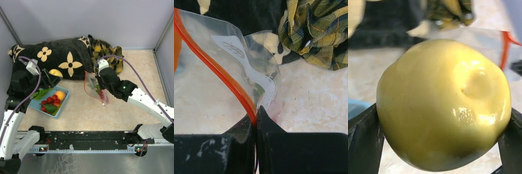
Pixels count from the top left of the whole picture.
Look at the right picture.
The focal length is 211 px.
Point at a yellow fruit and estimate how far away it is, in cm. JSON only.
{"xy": [443, 105], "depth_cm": 9.4}
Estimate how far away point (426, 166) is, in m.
0.106
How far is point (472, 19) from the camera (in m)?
0.444
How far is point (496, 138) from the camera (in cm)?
10.7
